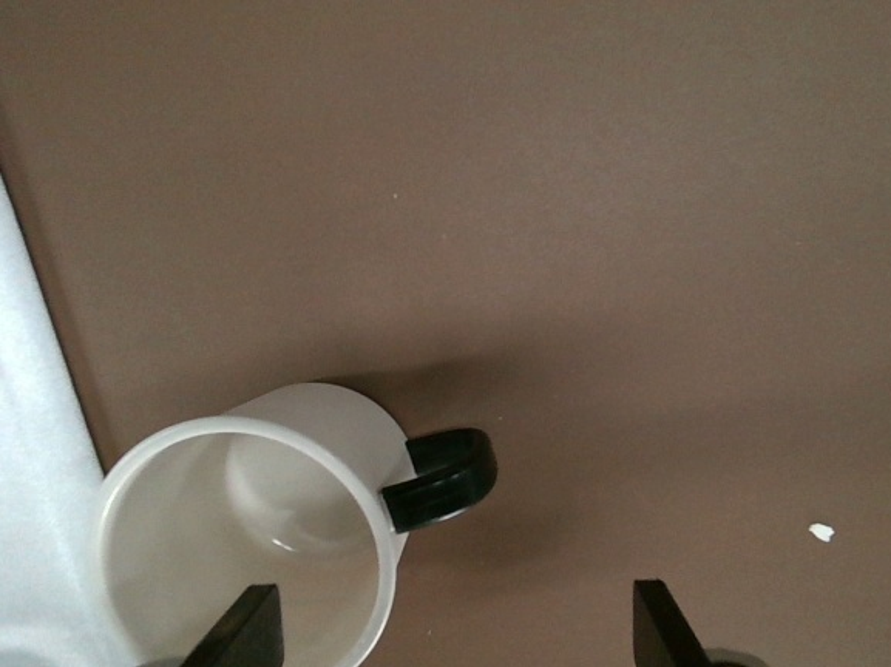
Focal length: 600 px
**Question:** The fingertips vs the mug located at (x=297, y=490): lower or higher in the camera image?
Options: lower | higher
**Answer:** lower

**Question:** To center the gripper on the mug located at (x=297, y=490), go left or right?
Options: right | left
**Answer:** left

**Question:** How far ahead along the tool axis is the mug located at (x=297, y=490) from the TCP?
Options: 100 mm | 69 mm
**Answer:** 100 mm

